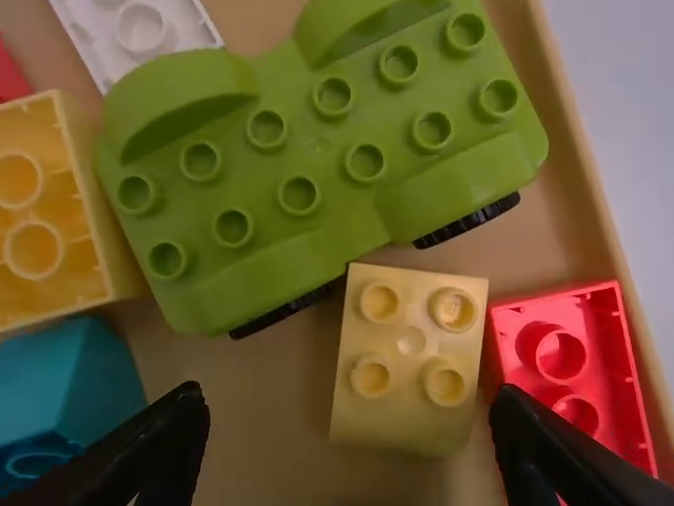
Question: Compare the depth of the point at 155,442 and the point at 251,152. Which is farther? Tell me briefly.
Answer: I think the point at 251,152.

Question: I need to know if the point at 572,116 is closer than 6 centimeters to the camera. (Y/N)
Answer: N

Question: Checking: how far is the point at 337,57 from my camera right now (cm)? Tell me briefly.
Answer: About 9.0 centimeters from the camera.

